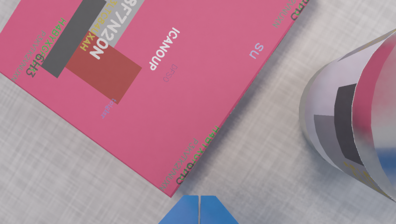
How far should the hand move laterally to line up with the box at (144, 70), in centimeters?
2.4 centimeters to the left, roughly.
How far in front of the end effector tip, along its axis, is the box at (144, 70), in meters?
Roughly 0.021 meters ahead of the tips.
